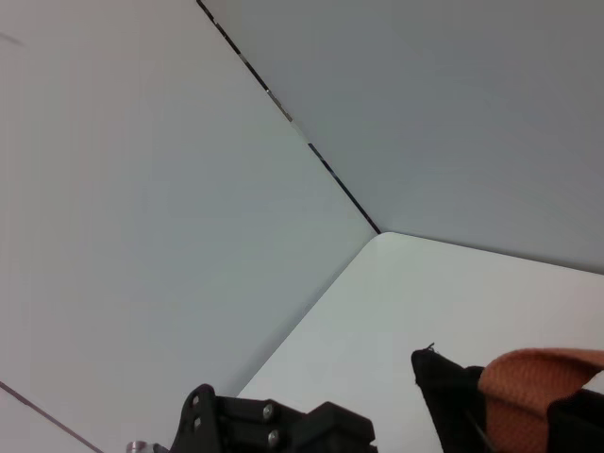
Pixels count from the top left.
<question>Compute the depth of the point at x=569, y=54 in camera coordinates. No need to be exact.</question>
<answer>12 inches</answer>
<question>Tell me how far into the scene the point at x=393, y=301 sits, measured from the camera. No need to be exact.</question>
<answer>24 inches</answer>
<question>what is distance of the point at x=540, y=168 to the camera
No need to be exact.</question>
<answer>16 inches</answer>
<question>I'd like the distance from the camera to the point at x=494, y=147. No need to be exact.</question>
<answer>17 inches</answer>
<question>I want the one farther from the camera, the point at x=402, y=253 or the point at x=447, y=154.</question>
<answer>the point at x=402, y=253</answer>
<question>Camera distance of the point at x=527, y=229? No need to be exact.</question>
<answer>19 inches</answer>
